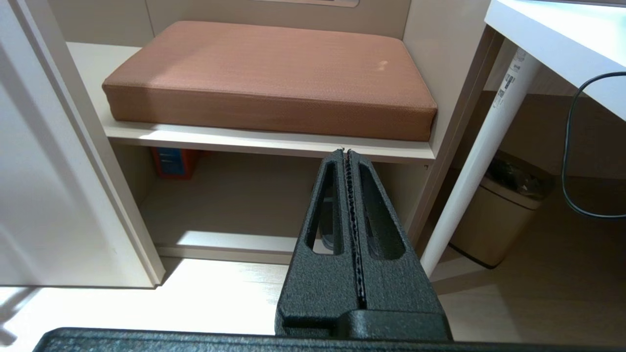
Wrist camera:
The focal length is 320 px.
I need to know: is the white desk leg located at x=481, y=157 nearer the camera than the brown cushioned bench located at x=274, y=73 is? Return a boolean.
true
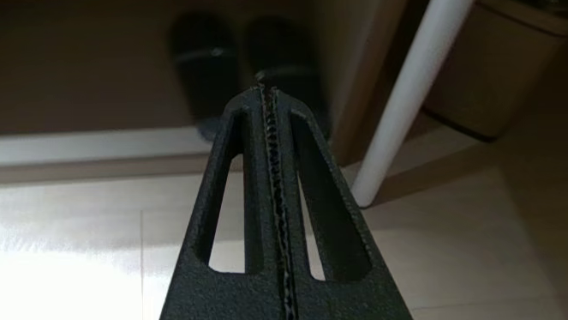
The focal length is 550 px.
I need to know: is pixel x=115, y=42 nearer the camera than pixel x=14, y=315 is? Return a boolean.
false
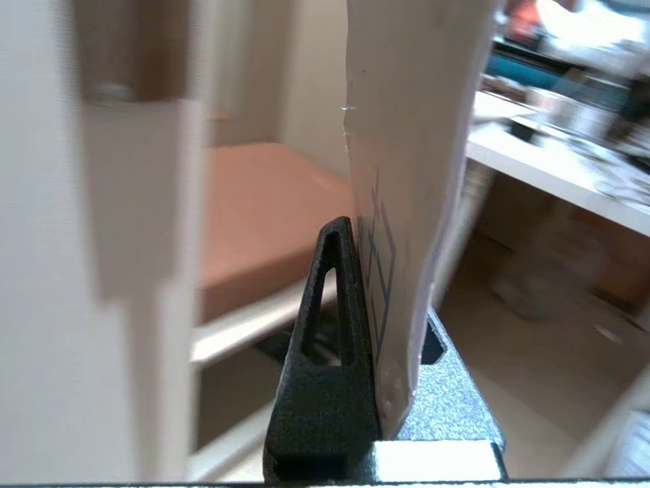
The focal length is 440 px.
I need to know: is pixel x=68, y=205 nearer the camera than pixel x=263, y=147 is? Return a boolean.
true
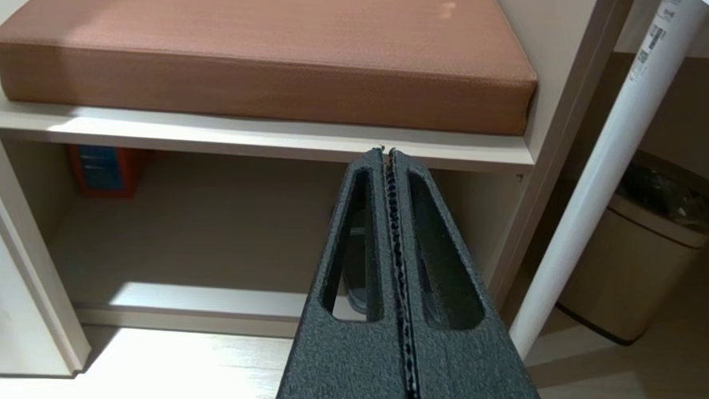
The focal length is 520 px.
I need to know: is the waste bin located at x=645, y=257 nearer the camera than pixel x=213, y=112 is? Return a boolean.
false
